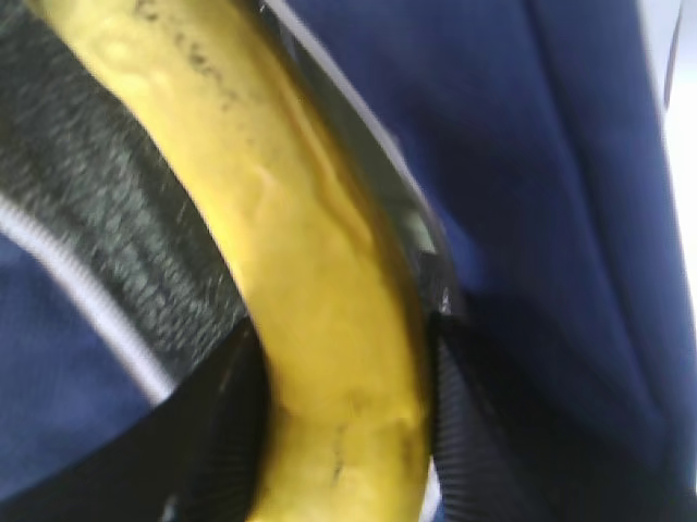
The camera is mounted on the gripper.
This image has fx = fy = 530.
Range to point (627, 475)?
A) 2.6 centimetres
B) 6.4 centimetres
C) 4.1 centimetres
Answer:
B
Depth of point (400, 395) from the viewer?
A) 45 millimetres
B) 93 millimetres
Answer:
B
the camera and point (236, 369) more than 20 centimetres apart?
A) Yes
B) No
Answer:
B
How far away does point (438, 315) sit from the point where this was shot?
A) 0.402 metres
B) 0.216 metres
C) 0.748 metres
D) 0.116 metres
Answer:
D
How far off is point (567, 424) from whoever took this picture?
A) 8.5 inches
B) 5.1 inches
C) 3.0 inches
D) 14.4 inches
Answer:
C
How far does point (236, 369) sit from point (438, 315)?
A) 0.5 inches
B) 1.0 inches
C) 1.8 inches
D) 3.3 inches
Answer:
C
